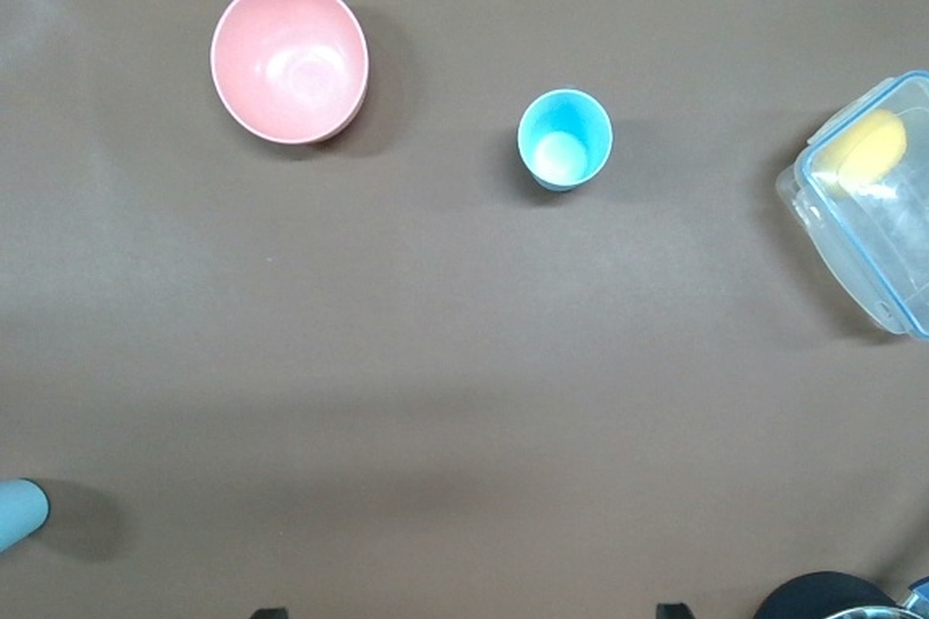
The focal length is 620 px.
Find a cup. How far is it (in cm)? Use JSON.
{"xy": [23, 501], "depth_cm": 59.5}
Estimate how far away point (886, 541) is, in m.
0.624
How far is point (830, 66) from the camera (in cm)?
57.0
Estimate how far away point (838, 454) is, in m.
0.614
